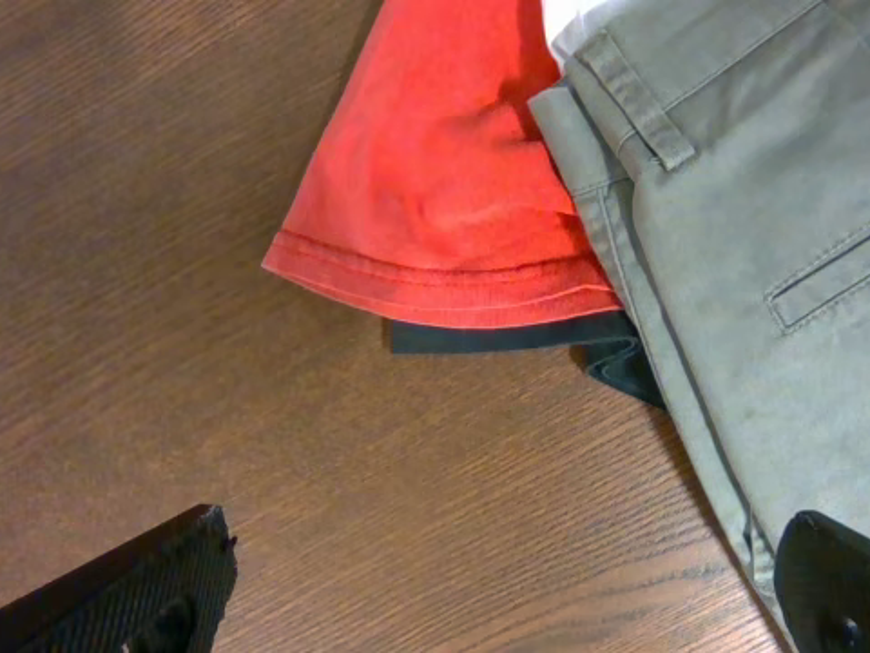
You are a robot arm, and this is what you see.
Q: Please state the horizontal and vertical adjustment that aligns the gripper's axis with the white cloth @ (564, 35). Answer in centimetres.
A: 2.0 cm right / 7.8 cm up
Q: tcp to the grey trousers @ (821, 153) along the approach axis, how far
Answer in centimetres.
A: 12.0 cm
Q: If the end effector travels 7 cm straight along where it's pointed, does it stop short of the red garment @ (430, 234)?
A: Yes
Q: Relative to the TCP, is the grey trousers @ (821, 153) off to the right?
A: Yes
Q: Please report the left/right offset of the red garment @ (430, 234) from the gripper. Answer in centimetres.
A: 2.8 cm left
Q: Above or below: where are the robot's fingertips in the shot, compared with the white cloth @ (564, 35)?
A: Below
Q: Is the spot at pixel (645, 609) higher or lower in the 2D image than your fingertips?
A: Lower
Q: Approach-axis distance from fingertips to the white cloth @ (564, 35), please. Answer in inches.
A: 6.0 in
